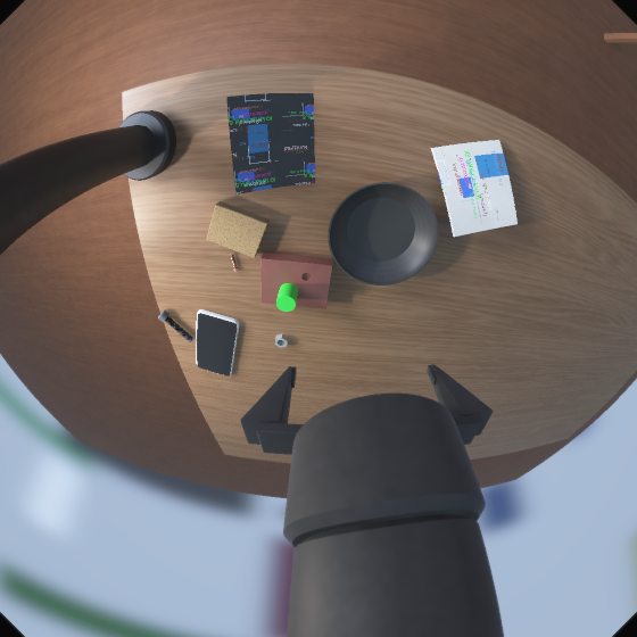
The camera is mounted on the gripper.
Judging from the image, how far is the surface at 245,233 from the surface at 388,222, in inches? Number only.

7

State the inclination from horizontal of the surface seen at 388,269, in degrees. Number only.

43

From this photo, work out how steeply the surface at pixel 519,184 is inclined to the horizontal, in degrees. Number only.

0

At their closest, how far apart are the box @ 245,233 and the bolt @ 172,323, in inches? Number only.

7

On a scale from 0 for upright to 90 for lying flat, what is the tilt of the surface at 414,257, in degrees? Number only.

45

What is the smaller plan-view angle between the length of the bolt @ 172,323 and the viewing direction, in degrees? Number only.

38

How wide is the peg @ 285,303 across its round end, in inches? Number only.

1

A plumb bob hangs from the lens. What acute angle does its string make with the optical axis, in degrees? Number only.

40

